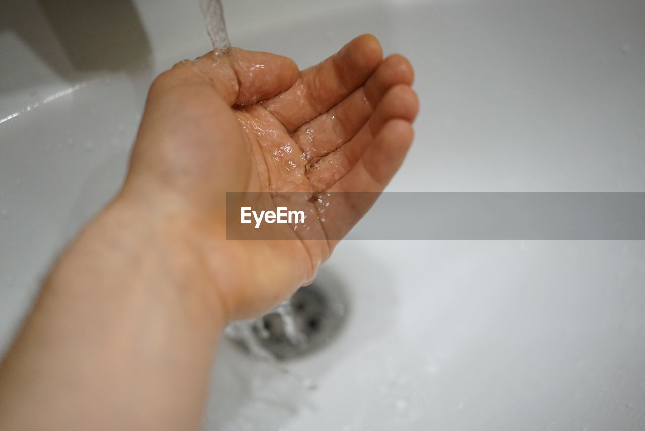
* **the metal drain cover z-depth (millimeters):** 373
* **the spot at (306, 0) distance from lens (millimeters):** 331
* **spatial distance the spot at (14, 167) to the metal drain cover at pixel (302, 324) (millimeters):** 167
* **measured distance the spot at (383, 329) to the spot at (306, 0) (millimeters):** 172
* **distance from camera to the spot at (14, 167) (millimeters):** 311
